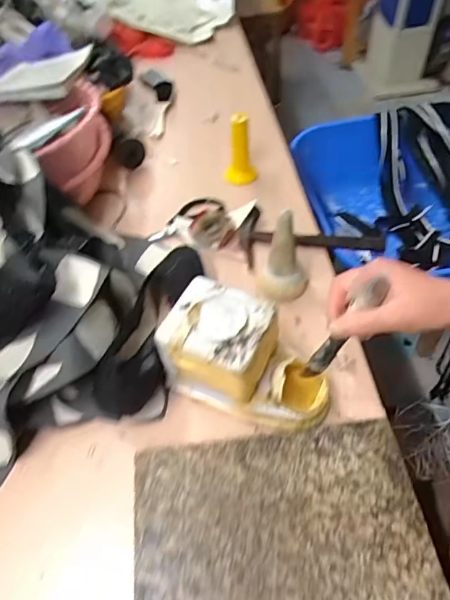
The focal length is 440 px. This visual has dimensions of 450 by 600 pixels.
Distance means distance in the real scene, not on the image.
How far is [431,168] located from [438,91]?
1648 mm

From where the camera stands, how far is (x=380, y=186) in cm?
114.5

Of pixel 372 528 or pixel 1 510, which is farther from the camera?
pixel 1 510

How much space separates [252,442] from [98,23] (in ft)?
3.68

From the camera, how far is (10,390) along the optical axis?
499 mm

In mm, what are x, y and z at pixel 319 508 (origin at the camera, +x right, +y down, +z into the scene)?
(100, 221, 467)

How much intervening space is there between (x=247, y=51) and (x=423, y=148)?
519 mm

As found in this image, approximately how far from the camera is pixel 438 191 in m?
1.14

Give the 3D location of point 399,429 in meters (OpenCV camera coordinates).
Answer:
(0.499, 0.369, 1.260)

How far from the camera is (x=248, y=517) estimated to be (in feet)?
1.53

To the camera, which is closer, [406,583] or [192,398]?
[406,583]

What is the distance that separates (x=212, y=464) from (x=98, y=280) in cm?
25.6

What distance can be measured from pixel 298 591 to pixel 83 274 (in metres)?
0.41

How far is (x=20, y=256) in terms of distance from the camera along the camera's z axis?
0.50 meters

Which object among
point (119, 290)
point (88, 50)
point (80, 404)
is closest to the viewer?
point (80, 404)

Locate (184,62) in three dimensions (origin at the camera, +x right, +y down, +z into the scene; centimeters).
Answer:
(-10.3, -61.1, 113.4)

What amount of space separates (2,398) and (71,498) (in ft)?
0.46

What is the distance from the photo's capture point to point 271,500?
474 millimetres

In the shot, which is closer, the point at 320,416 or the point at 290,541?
the point at 290,541

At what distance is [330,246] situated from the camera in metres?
0.70

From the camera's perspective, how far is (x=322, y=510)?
46.6 centimetres

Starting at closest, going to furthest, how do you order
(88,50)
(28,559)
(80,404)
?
1. (28,559)
2. (80,404)
3. (88,50)

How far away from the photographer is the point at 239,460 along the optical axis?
20.01 inches
